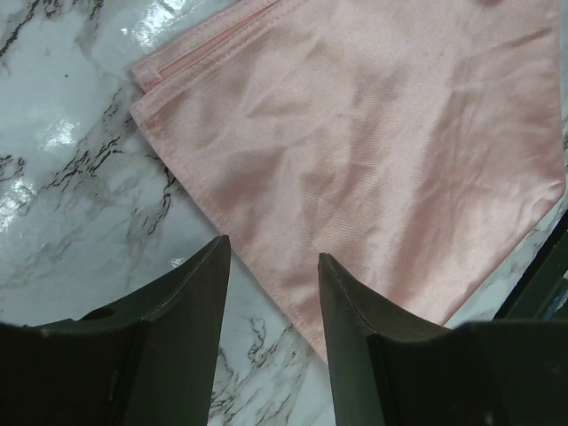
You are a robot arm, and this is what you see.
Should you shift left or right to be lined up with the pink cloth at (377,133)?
right

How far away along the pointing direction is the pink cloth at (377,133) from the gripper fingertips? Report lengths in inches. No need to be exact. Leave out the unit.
3

